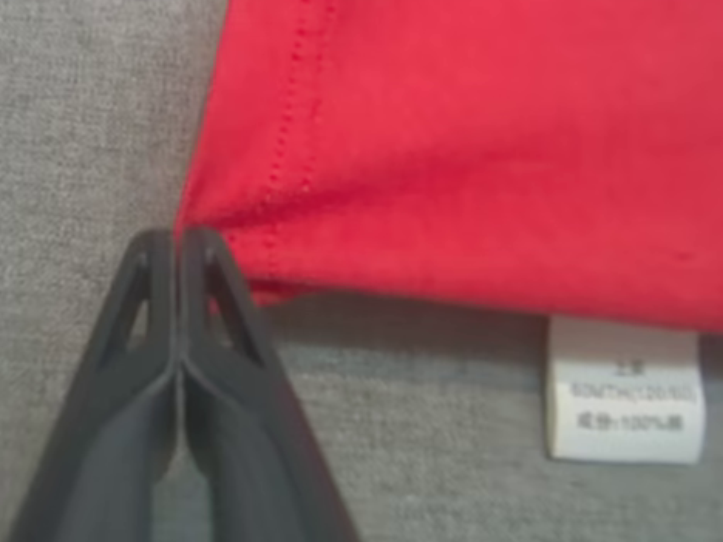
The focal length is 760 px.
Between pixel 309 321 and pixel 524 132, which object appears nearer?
pixel 309 321

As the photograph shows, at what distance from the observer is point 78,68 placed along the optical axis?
0.128 metres

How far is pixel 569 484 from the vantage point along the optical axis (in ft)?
0.427

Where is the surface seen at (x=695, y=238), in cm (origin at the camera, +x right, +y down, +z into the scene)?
(5.9, -0.6, 15.0)

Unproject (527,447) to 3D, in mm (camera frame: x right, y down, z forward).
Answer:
(25, 27, 130)

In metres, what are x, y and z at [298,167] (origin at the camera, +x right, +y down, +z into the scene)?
(-0.010, -0.017, 0.128)

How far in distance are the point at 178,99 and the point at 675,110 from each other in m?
0.099

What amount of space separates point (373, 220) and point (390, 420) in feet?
0.109

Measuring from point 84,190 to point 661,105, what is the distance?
0.114 metres

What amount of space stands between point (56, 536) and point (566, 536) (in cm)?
9.0

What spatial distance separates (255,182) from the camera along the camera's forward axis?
12.4 cm

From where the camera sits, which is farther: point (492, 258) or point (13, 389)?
point (492, 258)

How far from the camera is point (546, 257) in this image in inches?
5.44

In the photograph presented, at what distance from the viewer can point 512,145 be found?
0.147 m

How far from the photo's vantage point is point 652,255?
0.144 m

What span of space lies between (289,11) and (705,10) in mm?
97

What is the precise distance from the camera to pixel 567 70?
0.524 ft

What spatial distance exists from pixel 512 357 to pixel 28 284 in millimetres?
80

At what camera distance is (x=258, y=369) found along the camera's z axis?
0.079 m

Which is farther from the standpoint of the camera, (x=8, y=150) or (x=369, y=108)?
(x=369, y=108)

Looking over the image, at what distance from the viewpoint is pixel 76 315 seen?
0.369ft
